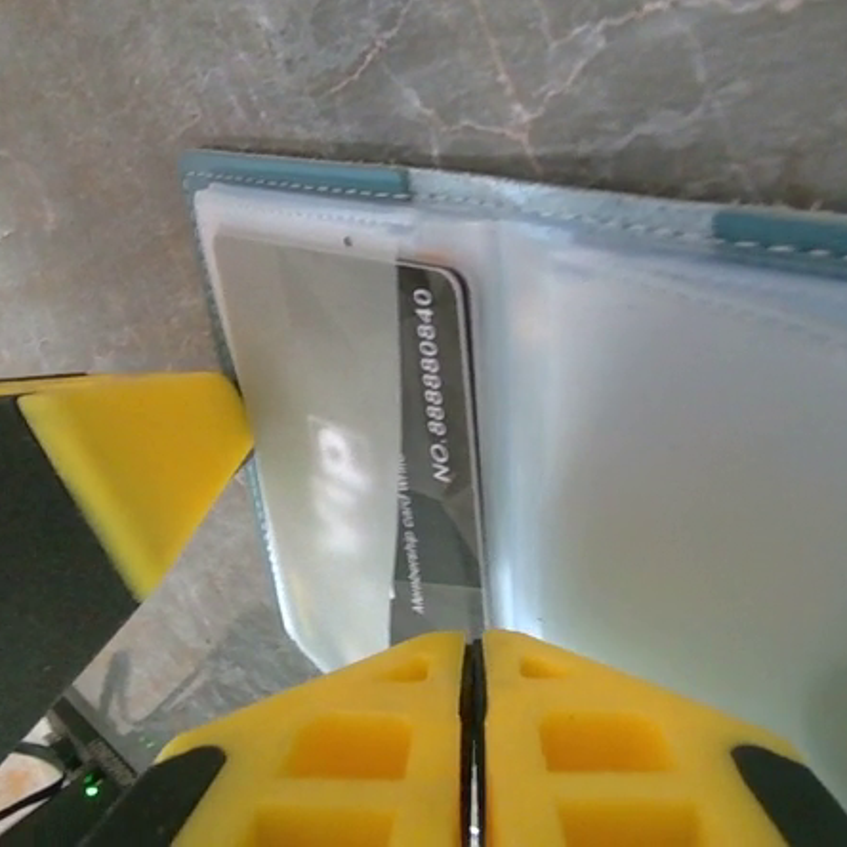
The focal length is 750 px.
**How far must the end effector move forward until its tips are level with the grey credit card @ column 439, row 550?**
Approximately 0.7 inches.

